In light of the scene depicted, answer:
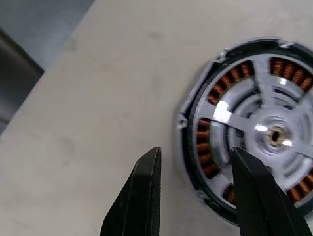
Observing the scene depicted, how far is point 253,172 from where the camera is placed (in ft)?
0.260

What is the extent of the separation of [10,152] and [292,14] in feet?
0.528

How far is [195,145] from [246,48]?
0.051m

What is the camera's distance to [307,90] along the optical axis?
0.117m

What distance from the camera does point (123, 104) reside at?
12.3 centimetres

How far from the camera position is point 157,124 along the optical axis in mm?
124

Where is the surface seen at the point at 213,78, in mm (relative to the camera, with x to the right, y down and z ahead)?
(26, -18, 118)

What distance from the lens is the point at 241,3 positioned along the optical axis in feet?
0.441

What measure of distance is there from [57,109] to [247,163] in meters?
0.085

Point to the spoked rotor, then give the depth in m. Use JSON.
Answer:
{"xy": [270, 134], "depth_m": 0.114}

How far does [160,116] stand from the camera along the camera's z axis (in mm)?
124

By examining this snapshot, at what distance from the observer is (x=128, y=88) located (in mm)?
124

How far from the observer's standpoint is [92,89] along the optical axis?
12.2cm

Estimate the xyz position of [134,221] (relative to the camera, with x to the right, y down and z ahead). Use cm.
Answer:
(-0.5, 2.6, 6.4)
